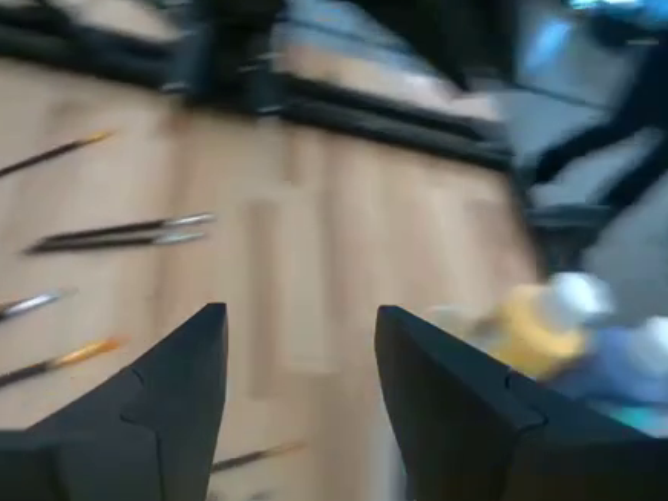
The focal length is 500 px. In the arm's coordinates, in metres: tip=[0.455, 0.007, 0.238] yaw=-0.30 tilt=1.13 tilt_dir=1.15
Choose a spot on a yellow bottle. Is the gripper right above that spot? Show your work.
Yellow bottle: at (530, 334)
Where the gripper would land: below the image
Offset right in the image ≈ 0.173 m
Offset up in the image ≈ 0.103 m
Image right, in the arm's axes = (cos(yaw), sin(yaw)) = (cos(-0.30), sin(-0.30)) = (0.955, -0.296)
Image up, in the arm's axes = (-sin(yaw), cos(yaw)) = (0.296, 0.955)
Move = offset right * image right + offset up * image up = 0.173 * (0.955, -0.296) + 0.103 * (0.296, 0.955) = (0.196, 0.047) m
New position = tip + move = (0.455, 0.007) + (0.196, 0.047) = (0.651, 0.054) m
Length of the move = sqrt(0.196^2 + 0.047^2) = 0.202 m
Lined up (within 0.02 m)? 0.202 >= 0.02, so no
